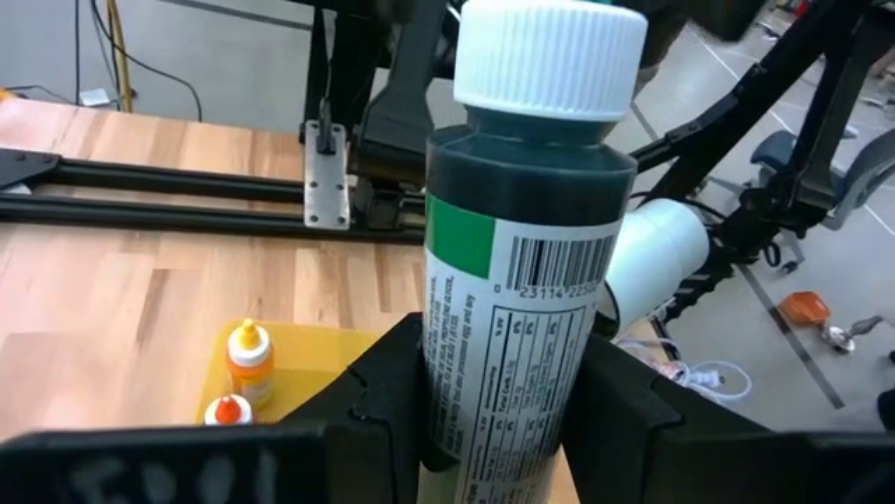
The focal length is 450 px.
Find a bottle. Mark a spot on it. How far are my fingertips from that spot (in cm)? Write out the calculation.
Where the fingertips would meet: at (493, 335), depth ≈ 11.0 cm
Bottle: at (529, 182), depth ≈ 6.0 cm
Ahead = object depth - fingertip depth = 6.0 - 11.0 = -5.0 cm
Right of the fingertips ≈ 0.0 cm
Down from the fingertips ≈ -2.9 cm
Distance = sqrt(ahead^2 + right^2 + down^2) = sqrt((-5.0)^2 + 0.0^2 + (-2.9)^2) = 5.8 cm
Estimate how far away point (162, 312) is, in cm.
41.3
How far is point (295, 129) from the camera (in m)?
1.86
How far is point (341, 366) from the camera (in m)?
0.43
